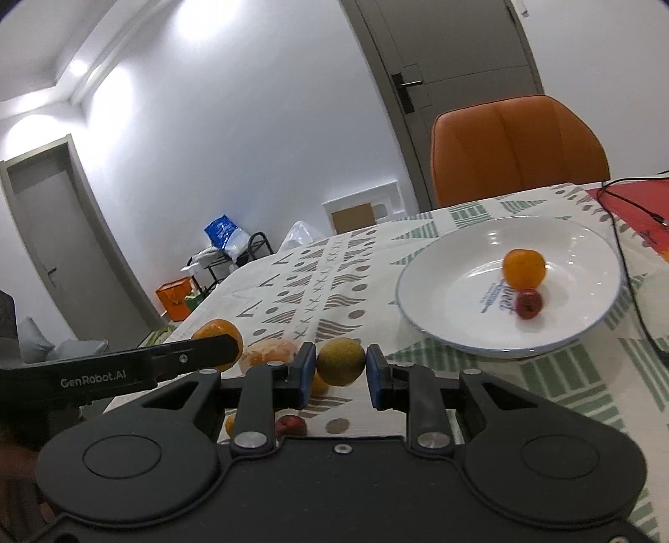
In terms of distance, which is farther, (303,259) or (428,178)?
(428,178)

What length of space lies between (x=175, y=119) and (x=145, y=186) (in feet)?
2.126

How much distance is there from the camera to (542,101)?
59.1 cm

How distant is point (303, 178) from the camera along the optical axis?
1794 millimetres

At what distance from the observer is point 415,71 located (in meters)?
1.344

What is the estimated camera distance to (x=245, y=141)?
1.743 m

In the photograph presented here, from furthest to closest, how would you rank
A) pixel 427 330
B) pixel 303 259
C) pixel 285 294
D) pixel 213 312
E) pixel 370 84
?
1. pixel 370 84
2. pixel 303 259
3. pixel 213 312
4. pixel 285 294
5. pixel 427 330

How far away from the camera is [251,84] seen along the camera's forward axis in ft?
5.075

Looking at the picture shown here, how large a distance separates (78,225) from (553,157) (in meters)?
3.086

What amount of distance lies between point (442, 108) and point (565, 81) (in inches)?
27.13

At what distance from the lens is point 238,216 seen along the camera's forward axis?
2022 mm

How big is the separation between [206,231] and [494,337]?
1.921 meters

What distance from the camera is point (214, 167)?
186.9cm

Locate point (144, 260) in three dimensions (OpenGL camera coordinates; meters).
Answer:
(-1.817, 0.139, -2.447)

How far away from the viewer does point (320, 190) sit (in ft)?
5.935

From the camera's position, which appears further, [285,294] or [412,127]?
[412,127]

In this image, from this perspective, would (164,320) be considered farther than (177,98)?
Yes

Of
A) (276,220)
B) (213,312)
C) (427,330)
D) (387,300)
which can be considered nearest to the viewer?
(427,330)

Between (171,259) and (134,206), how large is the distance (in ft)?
1.906

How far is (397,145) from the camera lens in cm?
158.1

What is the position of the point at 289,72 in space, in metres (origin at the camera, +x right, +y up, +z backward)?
(-0.301, 1.151, -1.476)

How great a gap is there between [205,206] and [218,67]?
98.3 centimetres

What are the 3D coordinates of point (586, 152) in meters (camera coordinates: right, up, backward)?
(0.587, 0.298, -0.538)
